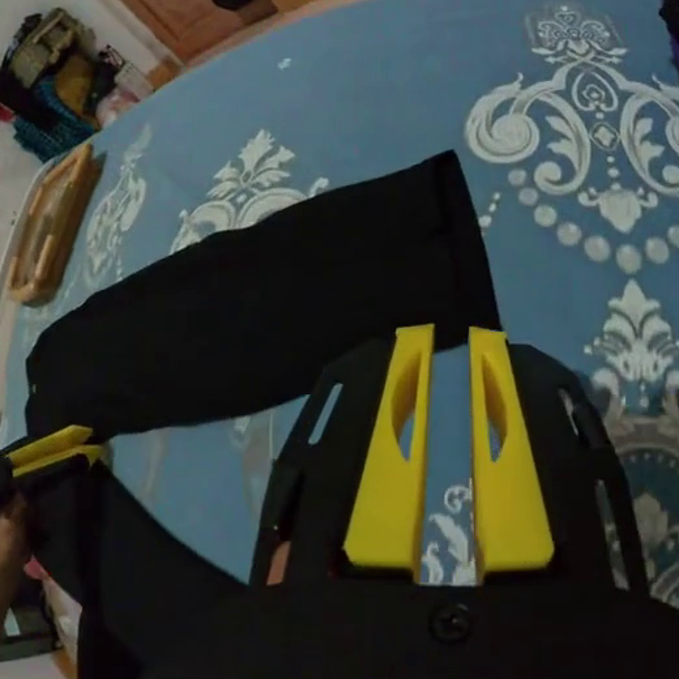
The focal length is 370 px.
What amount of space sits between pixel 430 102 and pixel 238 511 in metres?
0.480

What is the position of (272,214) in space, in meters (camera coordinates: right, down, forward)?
(-0.082, -0.141, 0.417)

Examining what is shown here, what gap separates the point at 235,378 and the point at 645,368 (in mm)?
375

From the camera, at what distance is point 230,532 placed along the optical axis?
359 mm

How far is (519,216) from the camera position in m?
0.276

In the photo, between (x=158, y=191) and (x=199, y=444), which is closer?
(x=199, y=444)

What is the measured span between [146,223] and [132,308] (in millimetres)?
168

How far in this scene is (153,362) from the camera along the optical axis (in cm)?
46.1

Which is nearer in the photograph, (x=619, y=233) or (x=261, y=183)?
(x=619, y=233)

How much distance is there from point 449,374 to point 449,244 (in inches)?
4.43

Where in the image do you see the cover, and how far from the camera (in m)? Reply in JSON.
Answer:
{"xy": [370, 69], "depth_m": 0.418}

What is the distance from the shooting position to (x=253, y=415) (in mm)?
371

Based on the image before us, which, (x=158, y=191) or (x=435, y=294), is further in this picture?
(x=158, y=191)

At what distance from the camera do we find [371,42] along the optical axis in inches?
17.14

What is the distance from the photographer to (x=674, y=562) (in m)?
0.156

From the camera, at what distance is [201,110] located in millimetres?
620

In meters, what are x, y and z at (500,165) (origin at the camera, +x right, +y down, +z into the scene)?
(0.141, -0.164, 0.295)

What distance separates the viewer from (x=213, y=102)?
1.989 feet
